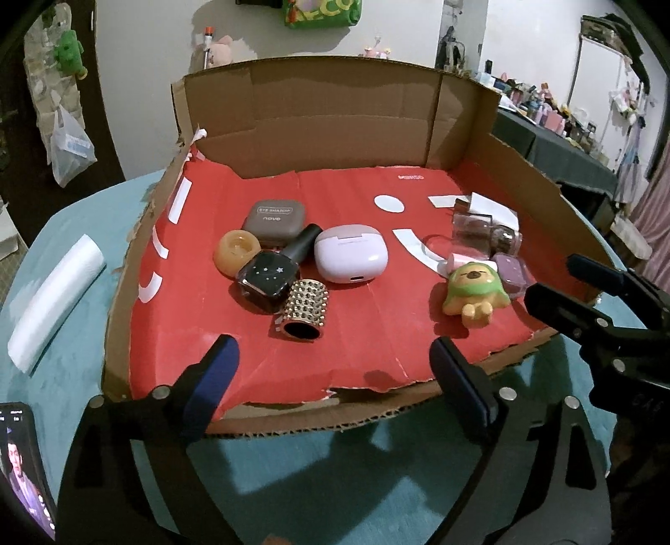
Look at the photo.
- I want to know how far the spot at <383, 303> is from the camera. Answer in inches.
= 6.9
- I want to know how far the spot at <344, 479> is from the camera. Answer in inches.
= 4.0
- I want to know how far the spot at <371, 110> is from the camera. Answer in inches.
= 9.9
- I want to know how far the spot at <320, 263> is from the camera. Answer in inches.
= 6.9
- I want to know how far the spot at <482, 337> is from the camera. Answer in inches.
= 6.3
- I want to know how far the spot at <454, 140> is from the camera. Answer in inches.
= 11.5
